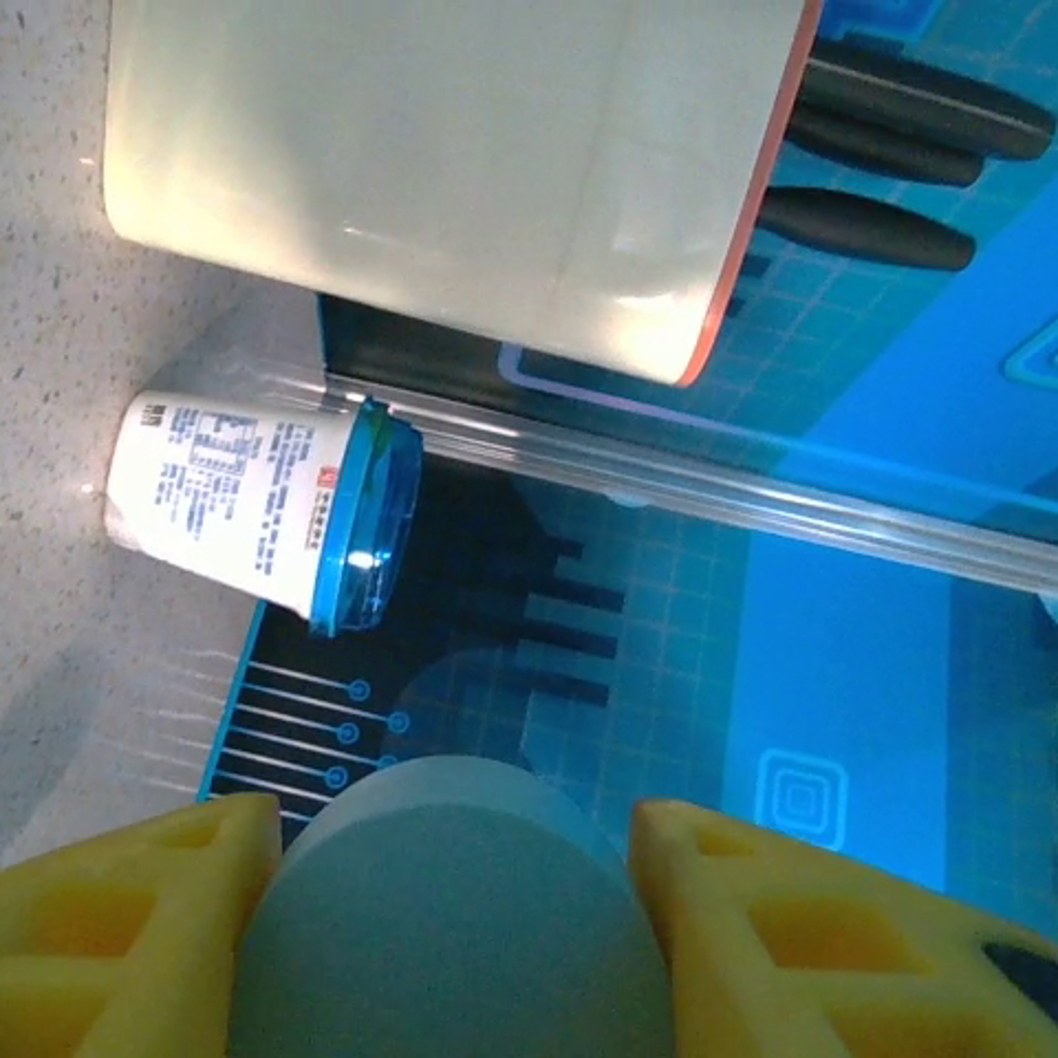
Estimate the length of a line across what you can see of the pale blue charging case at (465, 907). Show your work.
Actual size ≈ 3.2 cm
Opposite edges: (261, 907), (640, 907)
Size in the image = 640 − 261 = 379 px
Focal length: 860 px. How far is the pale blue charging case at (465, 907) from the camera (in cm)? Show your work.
Depth = focal length × actual size / size in the image = 860 × 3.2 / 379 = 7.3 cm
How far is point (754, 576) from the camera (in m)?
0.79
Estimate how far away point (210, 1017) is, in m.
0.06
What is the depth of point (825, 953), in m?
0.07
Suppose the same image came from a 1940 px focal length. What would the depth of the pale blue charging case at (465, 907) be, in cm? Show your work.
Depth = focal length × actual size / size in the image = 1940 × 3.2 / 379 = 16.4 cm
